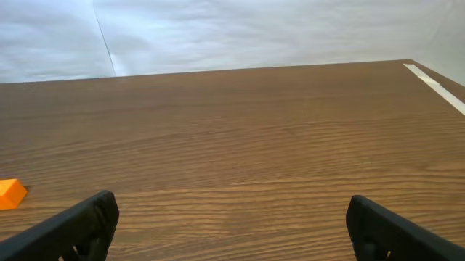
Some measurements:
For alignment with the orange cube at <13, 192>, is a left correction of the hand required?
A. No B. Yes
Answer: B
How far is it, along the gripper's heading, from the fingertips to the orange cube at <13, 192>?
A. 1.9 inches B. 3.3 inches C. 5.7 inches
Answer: C
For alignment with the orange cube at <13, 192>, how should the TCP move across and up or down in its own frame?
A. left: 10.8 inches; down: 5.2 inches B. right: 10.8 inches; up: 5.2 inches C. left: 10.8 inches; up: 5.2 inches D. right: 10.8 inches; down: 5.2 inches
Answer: A
